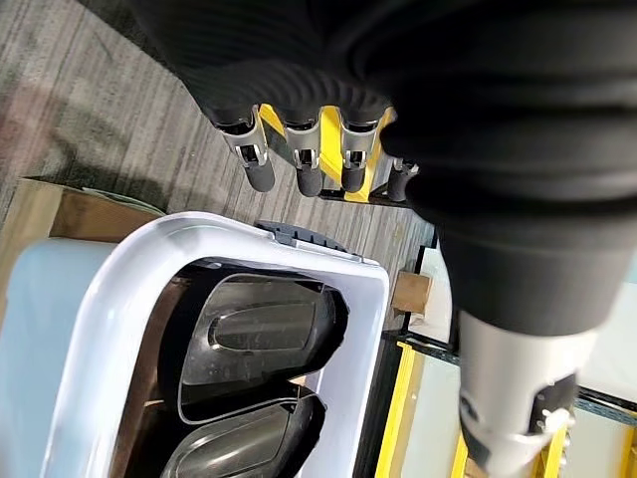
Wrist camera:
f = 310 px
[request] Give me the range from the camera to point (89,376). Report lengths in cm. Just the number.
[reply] 14.7
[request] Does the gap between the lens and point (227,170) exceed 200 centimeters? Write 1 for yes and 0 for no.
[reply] 0
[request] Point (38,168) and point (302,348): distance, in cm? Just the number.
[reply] 46.7
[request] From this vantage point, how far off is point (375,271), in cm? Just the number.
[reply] 44.4
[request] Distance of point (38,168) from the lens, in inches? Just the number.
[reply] 18.0
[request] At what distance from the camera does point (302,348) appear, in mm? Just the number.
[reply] 391
